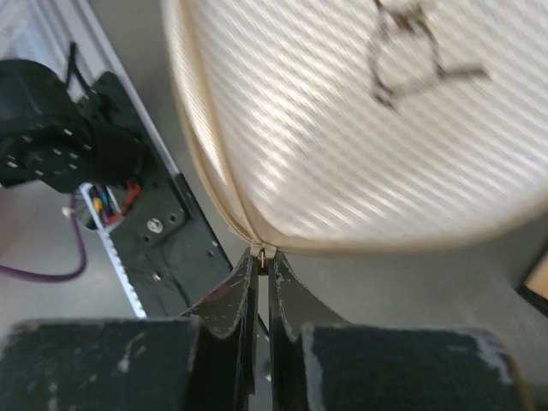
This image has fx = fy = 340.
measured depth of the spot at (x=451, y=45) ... 11 centimetres
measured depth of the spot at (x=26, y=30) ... 44 centimetres
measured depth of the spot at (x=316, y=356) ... 3 centimetres
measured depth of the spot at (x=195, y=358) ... 3 centimetres
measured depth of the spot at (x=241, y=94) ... 12 centimetres
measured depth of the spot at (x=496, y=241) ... 24 centimetres
